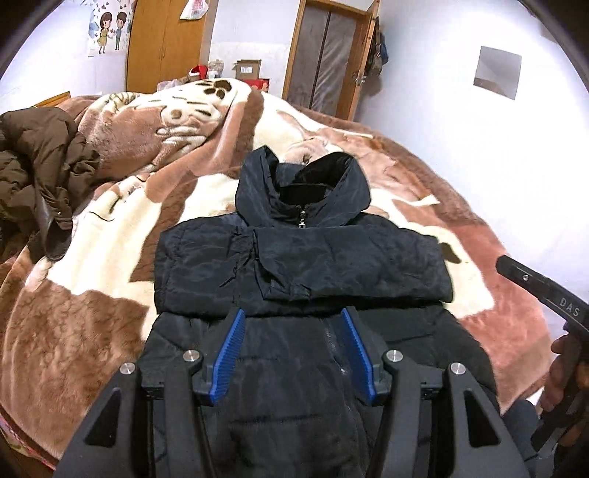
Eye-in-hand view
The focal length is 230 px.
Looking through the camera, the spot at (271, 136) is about 61.8 cm away.
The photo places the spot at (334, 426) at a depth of 18.0 cm.
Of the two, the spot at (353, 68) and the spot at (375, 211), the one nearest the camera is the spot at (375, 211).
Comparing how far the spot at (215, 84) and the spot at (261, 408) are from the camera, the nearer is the spot at (261, 408).
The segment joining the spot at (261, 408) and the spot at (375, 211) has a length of 50.4 cm.
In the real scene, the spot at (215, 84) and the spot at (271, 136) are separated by 28.4 cm, point to point.
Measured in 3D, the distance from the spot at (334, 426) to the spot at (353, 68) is 274.1 cm.
